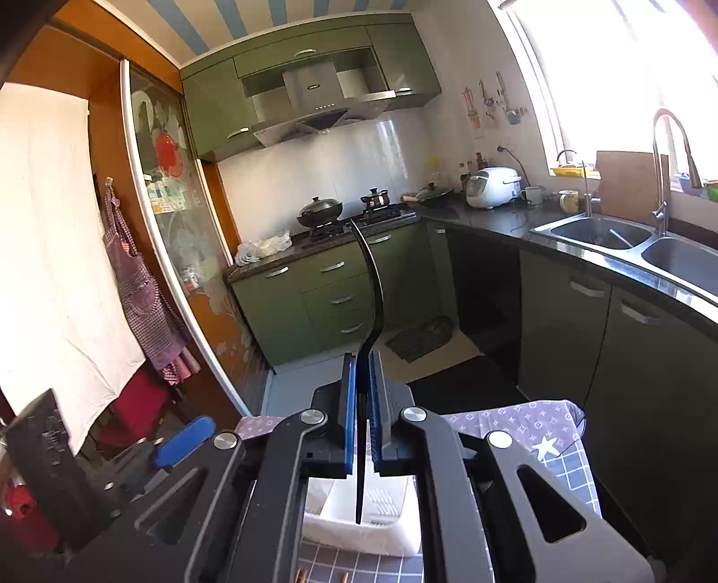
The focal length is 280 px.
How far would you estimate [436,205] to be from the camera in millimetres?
1739

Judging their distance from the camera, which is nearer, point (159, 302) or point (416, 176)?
point (159, 302)

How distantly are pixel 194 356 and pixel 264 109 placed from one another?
178.6 centimetres

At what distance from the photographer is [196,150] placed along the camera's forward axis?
4.605 ft

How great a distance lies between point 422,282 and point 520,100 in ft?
4.299

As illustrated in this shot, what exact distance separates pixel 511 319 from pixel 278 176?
181.0cm

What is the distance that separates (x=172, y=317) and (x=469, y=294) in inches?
57.41

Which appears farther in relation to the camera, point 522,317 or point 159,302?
point 159,302

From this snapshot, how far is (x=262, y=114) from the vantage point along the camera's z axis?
1.671 meters

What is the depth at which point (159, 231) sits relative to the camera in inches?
38.58

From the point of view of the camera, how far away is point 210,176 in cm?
164.3

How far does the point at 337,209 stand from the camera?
172.5cm

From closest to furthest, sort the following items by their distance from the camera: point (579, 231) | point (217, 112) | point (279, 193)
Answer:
1. point (579, 231)
2. point (217, 112)
3. point (279, 193)

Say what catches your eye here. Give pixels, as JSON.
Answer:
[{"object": "black plastic utensil", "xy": [378, 305]}]

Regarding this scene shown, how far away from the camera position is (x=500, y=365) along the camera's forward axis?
1226mm

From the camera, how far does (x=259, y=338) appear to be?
1.756 meters

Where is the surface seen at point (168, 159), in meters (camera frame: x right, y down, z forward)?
(-1.022, -0.740, 1.109)

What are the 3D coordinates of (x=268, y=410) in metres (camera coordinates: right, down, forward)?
(-0.550, 0.711, 1.553)
